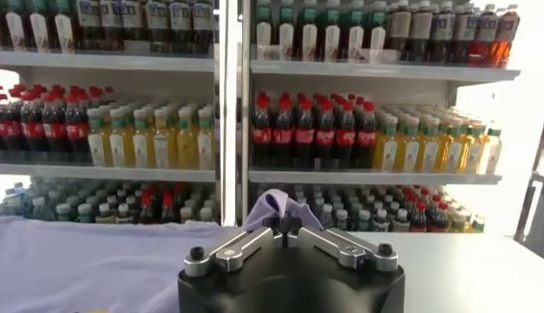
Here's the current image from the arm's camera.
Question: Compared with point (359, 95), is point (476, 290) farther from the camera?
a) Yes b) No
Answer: b

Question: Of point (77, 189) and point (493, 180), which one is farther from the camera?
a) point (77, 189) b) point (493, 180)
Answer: a

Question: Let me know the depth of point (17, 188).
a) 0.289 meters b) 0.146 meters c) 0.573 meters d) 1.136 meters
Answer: d

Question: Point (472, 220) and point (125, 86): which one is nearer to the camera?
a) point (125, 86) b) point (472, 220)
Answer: b

